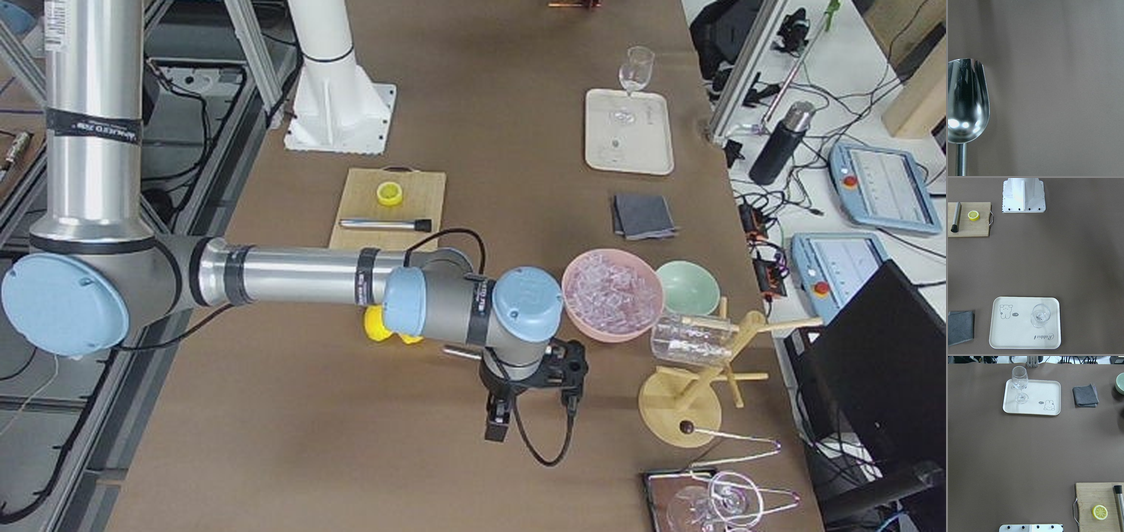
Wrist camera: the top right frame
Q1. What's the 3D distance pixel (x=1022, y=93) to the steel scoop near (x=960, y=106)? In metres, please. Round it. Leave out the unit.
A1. 0.11

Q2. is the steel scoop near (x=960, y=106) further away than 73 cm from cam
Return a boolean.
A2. false

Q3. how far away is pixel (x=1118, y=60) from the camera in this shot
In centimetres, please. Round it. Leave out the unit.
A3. 33

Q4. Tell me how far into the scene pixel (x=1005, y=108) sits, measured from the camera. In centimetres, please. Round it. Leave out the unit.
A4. 33

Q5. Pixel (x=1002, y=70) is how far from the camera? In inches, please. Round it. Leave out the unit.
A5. 13

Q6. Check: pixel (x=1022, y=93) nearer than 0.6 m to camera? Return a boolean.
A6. true

